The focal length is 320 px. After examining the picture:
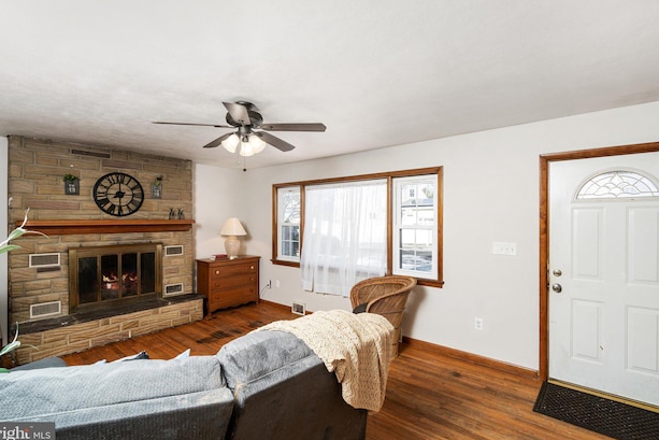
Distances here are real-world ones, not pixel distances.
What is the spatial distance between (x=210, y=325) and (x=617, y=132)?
4815 mm

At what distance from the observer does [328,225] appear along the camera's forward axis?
453 cm

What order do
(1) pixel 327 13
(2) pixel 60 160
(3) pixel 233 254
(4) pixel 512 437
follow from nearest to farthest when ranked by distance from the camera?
1. (1) pixel 327 13
2. (4) pixel 512 437
3. (2) pixel 60 160
4. (3) pixel 233 254

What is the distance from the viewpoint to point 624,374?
2636mm

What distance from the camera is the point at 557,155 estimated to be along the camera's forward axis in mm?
2856

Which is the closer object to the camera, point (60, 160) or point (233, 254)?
point (60, 160)

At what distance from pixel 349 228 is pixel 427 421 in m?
2.38

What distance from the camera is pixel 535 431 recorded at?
7.38 ft

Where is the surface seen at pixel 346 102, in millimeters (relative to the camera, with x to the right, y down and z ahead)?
(132, -910, 2491)

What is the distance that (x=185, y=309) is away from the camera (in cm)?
441

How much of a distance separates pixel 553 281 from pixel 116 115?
413cm

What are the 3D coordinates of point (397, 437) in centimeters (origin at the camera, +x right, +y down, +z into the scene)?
(46, 147, 220)

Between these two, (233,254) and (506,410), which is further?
(233,254)

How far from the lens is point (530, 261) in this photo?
302cm

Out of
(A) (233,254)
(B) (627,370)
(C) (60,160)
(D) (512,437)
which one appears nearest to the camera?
(D) (512,437)

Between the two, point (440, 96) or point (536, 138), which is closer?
point (440, 96)

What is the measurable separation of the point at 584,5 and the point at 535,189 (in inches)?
74.6

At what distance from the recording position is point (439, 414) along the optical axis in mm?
2450

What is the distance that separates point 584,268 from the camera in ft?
9.18

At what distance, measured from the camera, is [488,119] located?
290 centimetres

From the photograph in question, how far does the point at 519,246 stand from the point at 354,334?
2265mm

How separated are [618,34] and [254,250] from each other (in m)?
5.08

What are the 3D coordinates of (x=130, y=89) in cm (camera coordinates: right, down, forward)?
(-139, -91, 222)
